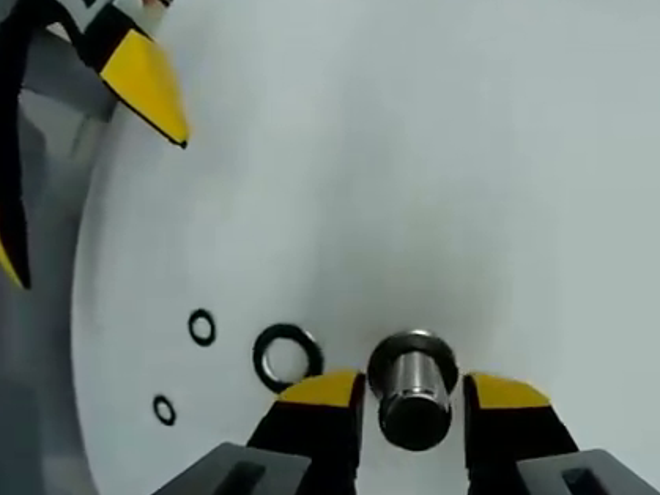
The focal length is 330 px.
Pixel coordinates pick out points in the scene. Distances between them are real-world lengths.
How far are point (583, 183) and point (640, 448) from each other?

156 mm.

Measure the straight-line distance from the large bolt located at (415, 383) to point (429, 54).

161 mm.

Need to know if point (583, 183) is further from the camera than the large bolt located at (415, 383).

Yes.

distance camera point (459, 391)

130 mm.

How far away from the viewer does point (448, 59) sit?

151 mm.

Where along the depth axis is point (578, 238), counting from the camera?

124 mm.

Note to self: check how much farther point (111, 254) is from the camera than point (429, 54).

36 mm.

